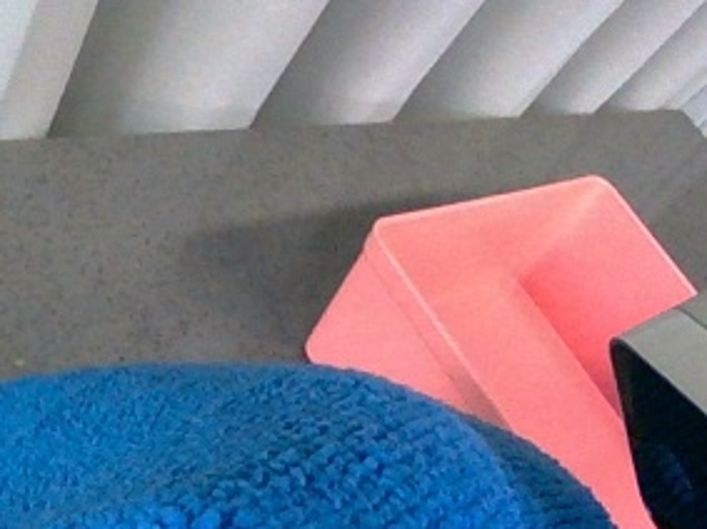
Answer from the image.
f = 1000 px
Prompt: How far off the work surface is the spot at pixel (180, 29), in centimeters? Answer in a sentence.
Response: Relative to the work surface, the height of the spot at pixel (180, 29) is 7.2 cm.

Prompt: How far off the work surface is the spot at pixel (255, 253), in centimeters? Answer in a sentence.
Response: Measured up from the work surface, the spot at pixel (255, 253) is at 0.0 cm.

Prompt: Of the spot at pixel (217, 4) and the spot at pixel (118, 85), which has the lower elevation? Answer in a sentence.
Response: Of the spot at pixel (217, 4) and the spot at pixel (118, 85), the spot at pixel (118, 85) is lower.

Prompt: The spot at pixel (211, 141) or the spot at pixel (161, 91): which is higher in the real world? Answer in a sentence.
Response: The one that's higher is the spot at pixel (161, 91).

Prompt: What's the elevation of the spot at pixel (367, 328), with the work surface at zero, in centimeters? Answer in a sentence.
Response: The spot at pixel (367, 328) is 5.4 cm above the work surface.

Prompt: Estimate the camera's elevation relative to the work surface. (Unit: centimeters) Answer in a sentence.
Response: The lens's height over the work surface is 40.4 cm.

